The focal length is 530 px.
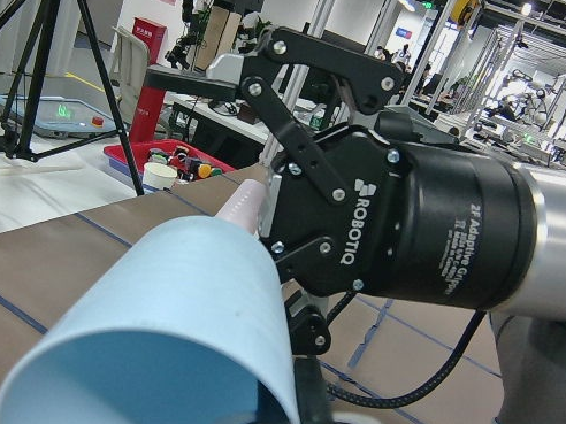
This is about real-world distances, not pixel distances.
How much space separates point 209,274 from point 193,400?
49 millimetres

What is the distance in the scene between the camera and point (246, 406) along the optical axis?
0.168 meters

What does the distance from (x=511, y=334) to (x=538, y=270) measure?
116 mm

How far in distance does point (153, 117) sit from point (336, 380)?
93.1 cm

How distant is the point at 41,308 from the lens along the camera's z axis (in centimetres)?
60.4

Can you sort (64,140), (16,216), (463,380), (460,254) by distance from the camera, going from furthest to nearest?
(64,140) > (16,216) > (463,380) > (460,254)

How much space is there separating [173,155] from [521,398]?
48.77 inches

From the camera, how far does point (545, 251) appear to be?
0.242 metres

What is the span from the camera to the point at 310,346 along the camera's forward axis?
0.260 meters

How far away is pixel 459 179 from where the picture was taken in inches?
9.37

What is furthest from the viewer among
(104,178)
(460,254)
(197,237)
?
(104,178)

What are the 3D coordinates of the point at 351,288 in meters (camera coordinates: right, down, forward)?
(0.032, 0.036, 0.255)

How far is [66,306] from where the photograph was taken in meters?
0.625

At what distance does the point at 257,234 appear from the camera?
0.802ft

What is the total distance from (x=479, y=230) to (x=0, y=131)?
1245 mm

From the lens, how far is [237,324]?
125 millimetres

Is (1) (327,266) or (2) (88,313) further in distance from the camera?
(1) (327,266)

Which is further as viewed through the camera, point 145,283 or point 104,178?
point 104,178

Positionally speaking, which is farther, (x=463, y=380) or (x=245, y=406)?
(x=463, y=380)

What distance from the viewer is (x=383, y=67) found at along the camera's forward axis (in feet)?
0.733

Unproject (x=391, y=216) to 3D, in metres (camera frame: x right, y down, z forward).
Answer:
(0.048, 0.002, 0.237)

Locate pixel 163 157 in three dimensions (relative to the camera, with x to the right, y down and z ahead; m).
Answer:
(-0.304, -0.138, 1.346)

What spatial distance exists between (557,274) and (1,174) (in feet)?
3.393
